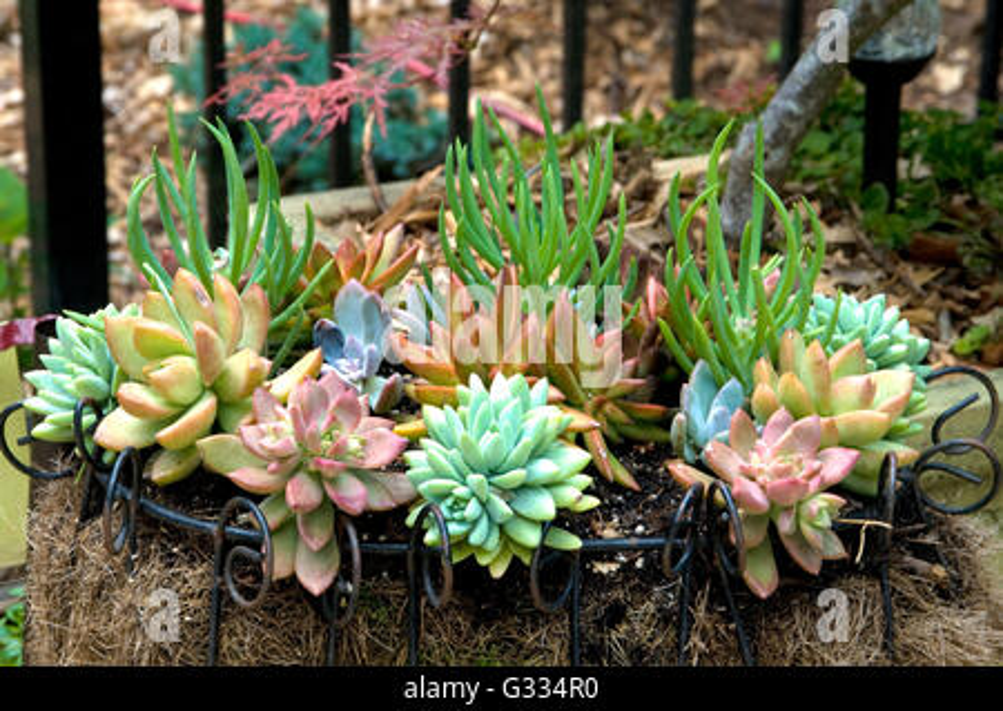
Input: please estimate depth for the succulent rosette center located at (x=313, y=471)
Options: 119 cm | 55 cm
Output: 119 cm
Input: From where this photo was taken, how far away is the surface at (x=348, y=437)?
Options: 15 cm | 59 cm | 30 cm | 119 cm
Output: 119 cm
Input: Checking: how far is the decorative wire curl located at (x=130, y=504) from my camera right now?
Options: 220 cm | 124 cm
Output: 124 cm
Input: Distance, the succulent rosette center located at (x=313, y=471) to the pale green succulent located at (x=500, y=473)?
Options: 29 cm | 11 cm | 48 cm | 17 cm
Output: 11 cm
